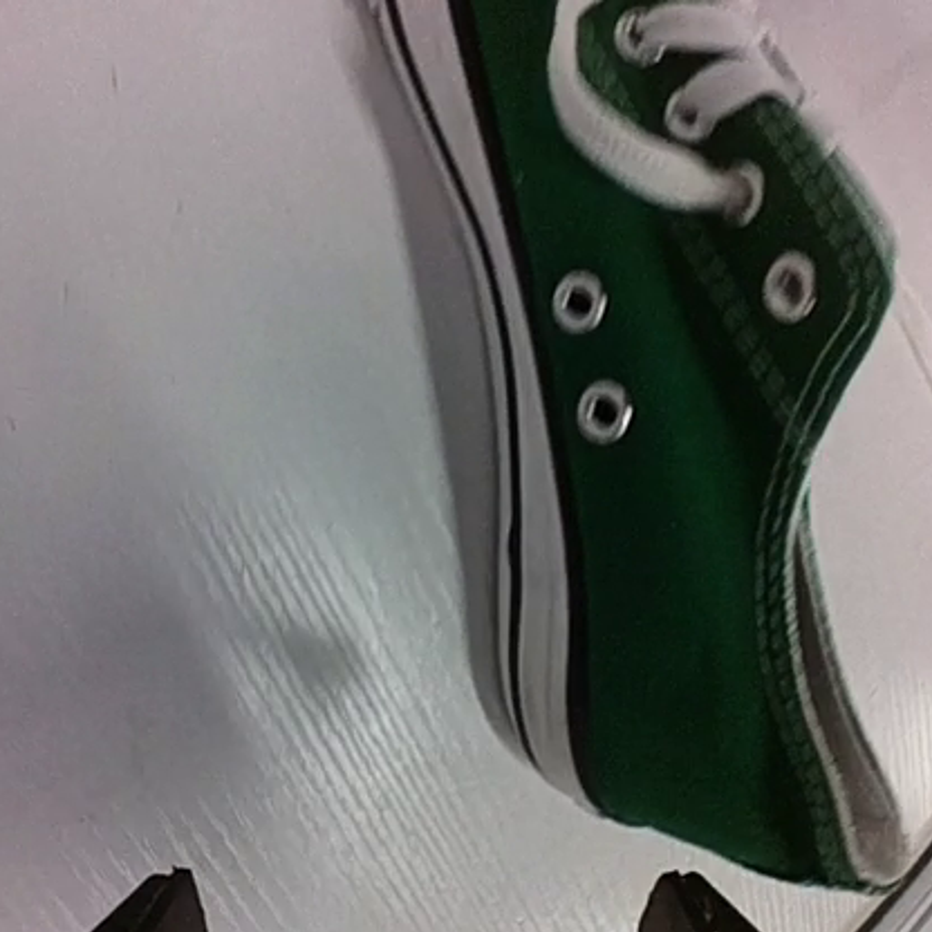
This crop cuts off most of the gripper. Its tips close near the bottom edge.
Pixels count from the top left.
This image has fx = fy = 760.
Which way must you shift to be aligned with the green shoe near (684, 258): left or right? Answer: right
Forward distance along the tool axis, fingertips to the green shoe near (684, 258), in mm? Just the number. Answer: 54
